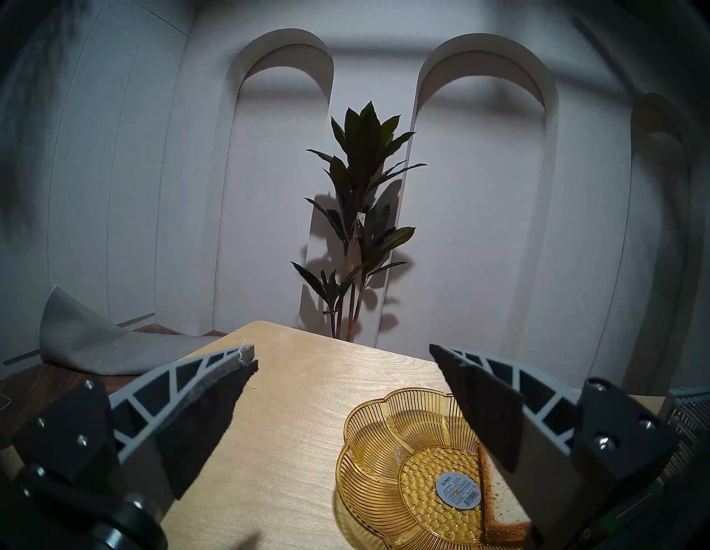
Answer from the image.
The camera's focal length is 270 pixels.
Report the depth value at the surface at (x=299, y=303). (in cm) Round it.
about 187 cm
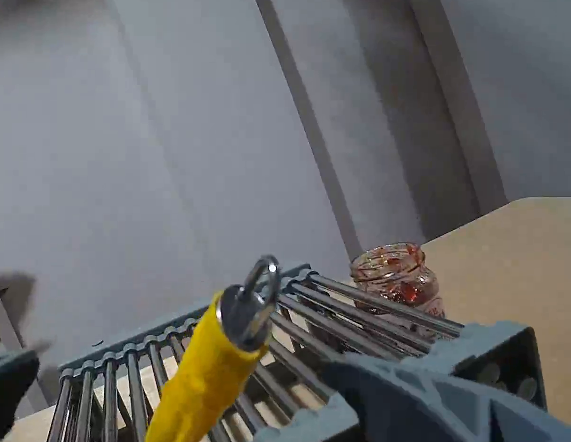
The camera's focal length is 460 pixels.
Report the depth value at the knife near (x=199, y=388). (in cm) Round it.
about 12 cm
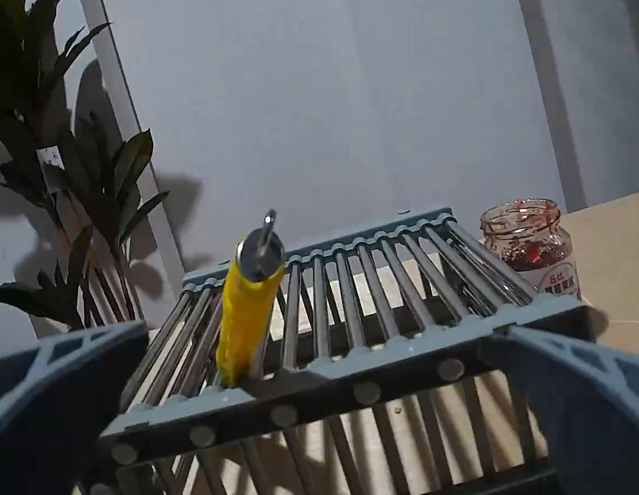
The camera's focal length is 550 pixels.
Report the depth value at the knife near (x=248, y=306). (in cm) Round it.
about 18 cm
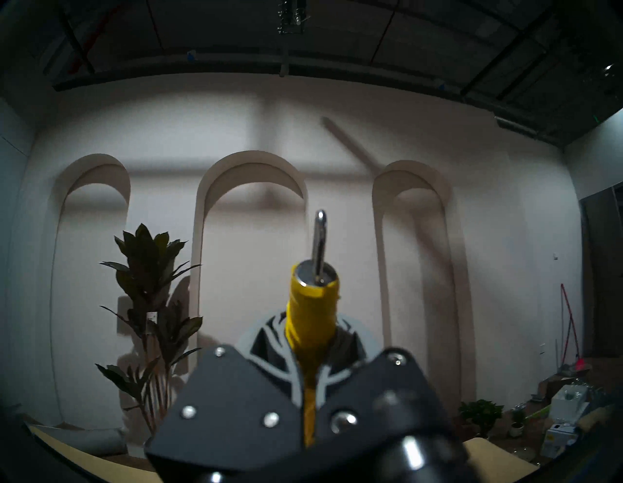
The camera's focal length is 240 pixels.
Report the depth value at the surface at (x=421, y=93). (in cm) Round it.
about 213 cm
